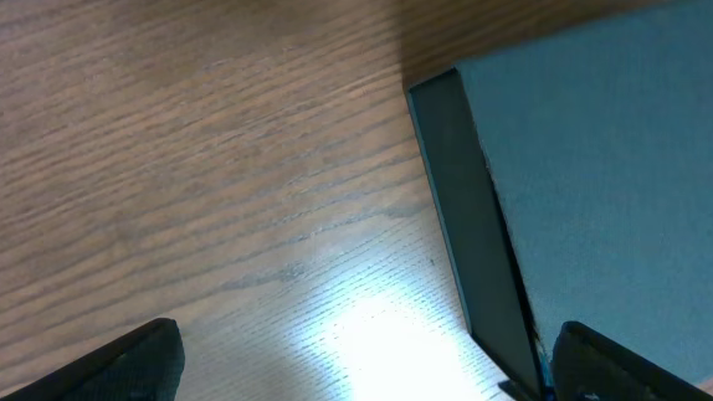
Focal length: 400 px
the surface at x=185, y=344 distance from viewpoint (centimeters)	25.3
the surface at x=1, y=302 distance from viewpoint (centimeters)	23.1
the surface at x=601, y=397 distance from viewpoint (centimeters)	7.6
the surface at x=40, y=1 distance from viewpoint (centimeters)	21.4
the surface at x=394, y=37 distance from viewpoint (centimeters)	24.8
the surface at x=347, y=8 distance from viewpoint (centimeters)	24.1
